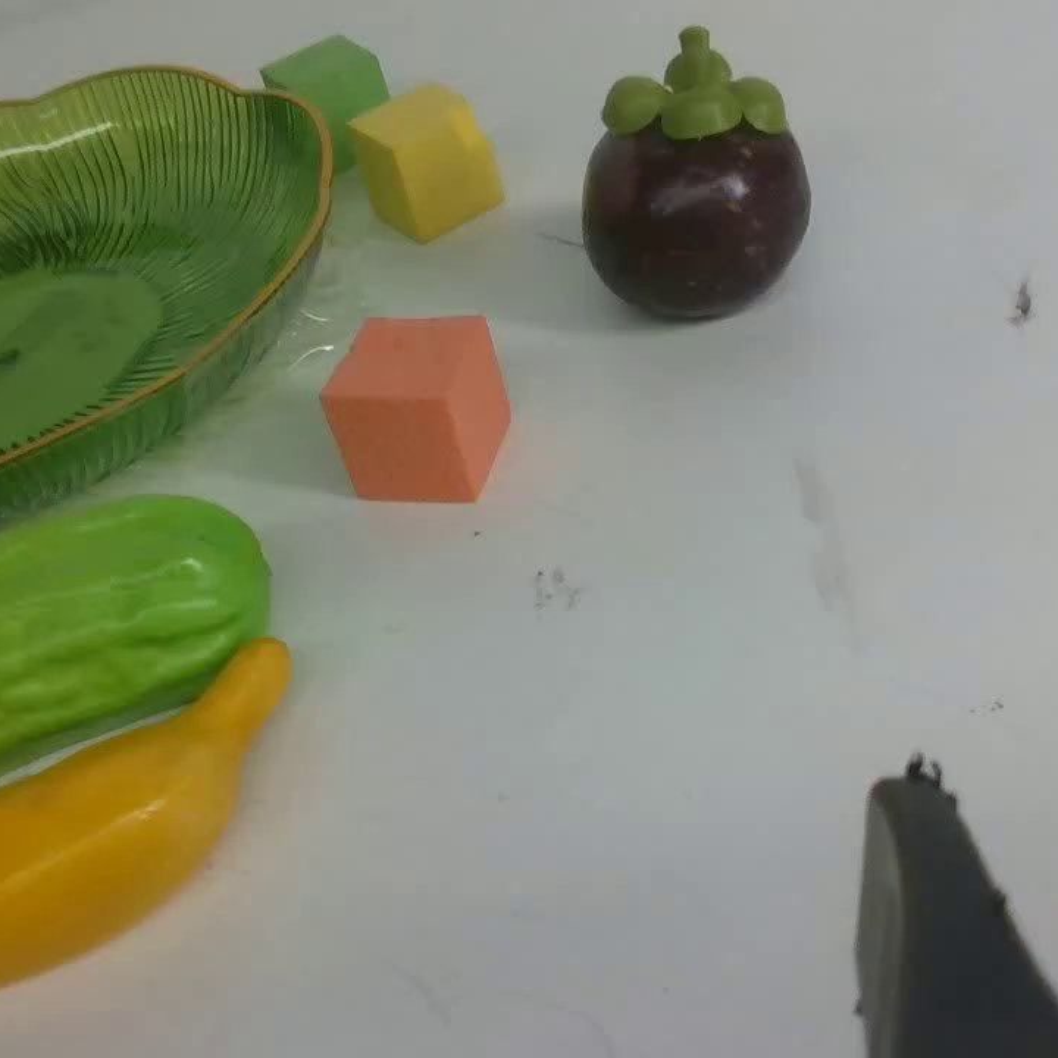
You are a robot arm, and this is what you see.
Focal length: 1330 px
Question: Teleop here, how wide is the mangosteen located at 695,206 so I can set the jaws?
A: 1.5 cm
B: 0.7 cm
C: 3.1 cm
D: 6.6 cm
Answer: D

